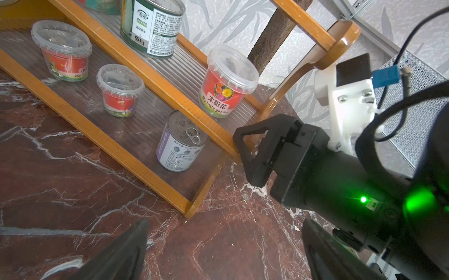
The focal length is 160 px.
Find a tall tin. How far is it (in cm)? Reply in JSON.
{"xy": [150, 26], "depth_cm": 19.4}
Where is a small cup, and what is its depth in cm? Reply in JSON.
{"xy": [120, 85], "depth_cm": 26.8}
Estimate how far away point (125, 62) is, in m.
0.19
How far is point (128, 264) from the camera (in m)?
0.08
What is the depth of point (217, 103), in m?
0.20
